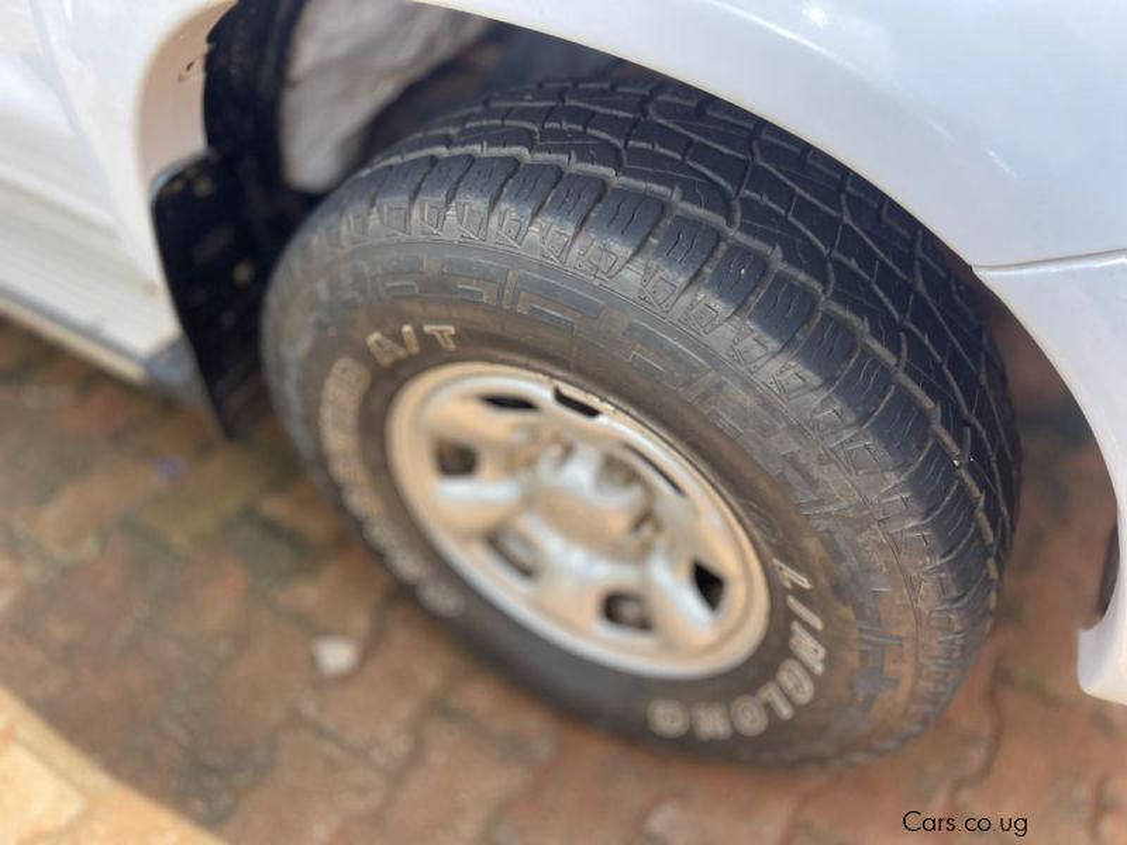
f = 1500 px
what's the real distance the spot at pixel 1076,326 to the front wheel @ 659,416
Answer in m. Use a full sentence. The distance separating the spot at pixel 1076,326 and the front wheel @ 659,416 is roughly 0.379 m.
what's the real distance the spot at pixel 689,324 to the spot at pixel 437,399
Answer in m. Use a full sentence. The distance separating the spot at pixel 689,324 and the spot at pixel 437,399 is roughly 0.379 m.
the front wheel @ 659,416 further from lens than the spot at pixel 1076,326 Yes
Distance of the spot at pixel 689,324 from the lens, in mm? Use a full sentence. In this image, the depth of the spot at pixel 689,324 is roughly 1310 mm.
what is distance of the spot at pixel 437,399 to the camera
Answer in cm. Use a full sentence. From the lens, the spot at pixel 437,399 is about 159.2 cm away.
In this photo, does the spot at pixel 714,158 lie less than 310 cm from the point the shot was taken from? Yes
